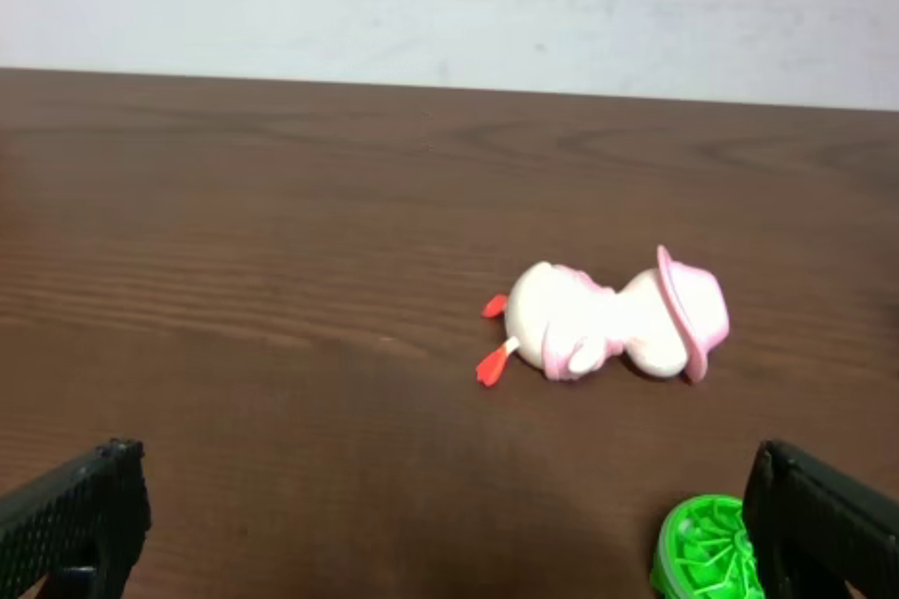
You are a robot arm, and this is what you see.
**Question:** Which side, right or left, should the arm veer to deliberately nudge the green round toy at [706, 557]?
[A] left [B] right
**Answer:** [B]

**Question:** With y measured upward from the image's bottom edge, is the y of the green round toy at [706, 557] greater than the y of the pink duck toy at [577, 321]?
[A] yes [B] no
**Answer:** [B]

